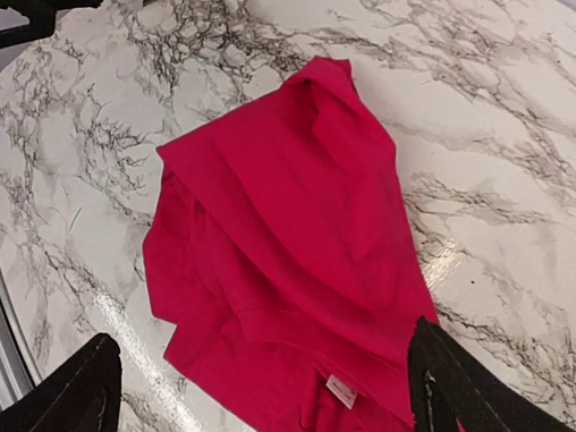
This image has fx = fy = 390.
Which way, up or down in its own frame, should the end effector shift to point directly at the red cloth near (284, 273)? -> Down
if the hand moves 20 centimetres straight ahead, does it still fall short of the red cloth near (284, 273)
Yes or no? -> No
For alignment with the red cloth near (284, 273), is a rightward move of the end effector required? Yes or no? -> Yes
